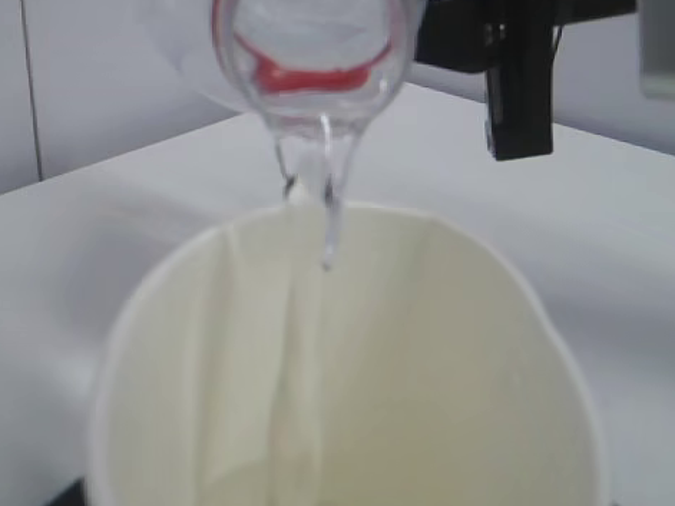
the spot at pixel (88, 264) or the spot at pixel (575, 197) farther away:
the spot at pixel (575, 197)
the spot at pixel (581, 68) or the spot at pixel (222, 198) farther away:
the spot at pixel (581, 68)
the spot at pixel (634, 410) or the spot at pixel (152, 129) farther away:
the spot at pixel (152, 129)
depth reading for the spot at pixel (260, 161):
478 millimetres
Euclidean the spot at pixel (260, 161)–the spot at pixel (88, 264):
171 millimetres
